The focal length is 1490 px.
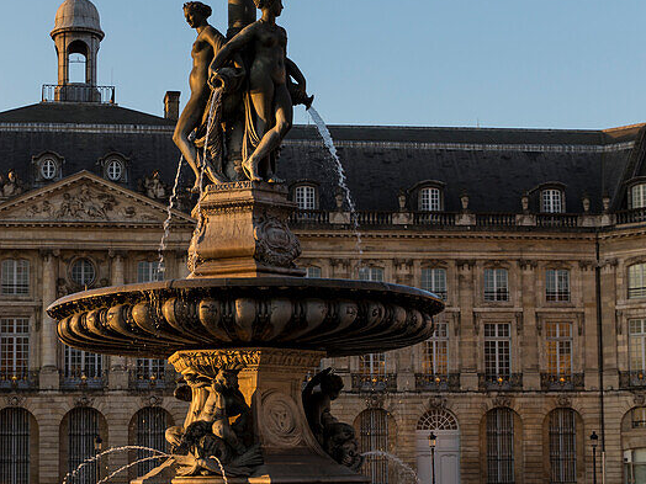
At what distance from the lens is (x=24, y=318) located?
62657 millimetres

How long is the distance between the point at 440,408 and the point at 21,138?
21920mm

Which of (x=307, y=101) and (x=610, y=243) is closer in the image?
(x=307, y=101)

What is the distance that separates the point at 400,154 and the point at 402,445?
1348 centimetres

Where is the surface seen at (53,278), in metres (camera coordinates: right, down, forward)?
(-11.43, 1.58, 62.45)

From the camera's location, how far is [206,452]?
16.6 metres

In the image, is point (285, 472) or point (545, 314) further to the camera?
point (545, 314)

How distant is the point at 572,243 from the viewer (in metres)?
66.0

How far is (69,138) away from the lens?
65.5 metres

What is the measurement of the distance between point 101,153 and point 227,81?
48.3 metres

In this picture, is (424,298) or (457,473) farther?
(457,473)

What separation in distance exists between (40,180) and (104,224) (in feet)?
11.6

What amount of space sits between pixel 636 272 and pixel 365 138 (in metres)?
13.5

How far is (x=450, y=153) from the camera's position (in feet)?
227

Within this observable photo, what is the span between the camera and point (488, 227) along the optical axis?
65.7 metres

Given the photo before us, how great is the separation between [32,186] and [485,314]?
20.4m

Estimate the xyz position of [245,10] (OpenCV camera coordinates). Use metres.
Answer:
(-0.98, -2.96, 18.94)

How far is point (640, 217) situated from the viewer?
65.2 meters

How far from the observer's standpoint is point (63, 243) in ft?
205

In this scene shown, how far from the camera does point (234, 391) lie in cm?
1708

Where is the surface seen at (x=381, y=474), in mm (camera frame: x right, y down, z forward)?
(2559, 10271, 66036)
